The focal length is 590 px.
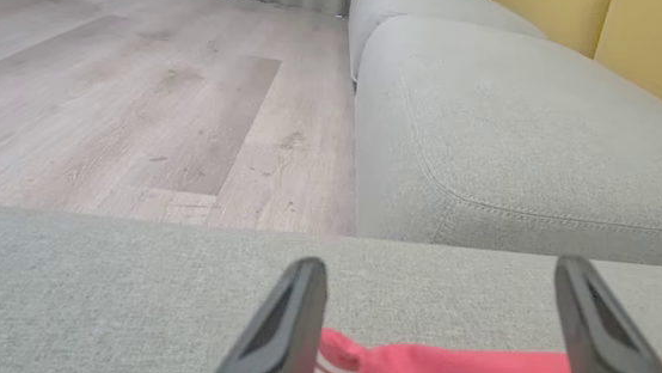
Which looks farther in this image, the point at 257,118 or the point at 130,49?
the point at 130,49

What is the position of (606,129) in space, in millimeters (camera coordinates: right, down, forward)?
(335, -72, 676)

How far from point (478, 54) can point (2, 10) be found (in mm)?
1983

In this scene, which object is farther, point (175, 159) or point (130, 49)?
point (130, 49)

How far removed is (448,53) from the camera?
39.58 inches

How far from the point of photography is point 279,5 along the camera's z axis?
11.400ft

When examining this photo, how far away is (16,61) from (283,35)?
118.3 centimetres

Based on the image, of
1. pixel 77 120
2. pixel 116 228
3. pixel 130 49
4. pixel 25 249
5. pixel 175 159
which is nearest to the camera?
pixel 25 249

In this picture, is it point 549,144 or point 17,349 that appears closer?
point 17,349

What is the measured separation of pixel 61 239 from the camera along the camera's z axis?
1.074 feet

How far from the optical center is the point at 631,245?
0.52 m

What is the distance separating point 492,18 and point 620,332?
5.777ft

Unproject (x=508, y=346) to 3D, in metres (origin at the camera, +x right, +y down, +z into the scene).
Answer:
(0.080, 0.073, 0.253)

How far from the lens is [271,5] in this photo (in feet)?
11.29

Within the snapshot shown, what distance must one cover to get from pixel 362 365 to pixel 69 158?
4.011 feet

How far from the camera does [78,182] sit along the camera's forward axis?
46.55 inches

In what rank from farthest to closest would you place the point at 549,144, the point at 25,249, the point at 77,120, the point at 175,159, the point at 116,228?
the point at 77,120 → the point at 175,159 → the point at 549,144 → the point at 116,228 → the point at 25,249

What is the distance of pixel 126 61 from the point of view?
6.428 ft

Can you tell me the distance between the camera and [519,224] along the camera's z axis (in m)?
0.52

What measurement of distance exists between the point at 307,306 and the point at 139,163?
1.27m

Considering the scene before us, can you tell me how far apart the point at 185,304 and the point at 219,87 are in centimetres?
163.3

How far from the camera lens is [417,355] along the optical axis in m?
0.18

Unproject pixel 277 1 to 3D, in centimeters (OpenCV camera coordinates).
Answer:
(-28.8, -105.4, 352.4)
